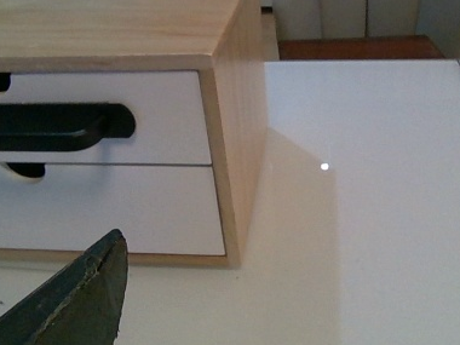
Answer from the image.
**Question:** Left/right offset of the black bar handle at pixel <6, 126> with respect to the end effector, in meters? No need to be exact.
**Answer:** Left 0.21 meters

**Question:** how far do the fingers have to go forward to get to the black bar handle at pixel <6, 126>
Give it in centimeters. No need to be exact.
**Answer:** ~23 centimeters

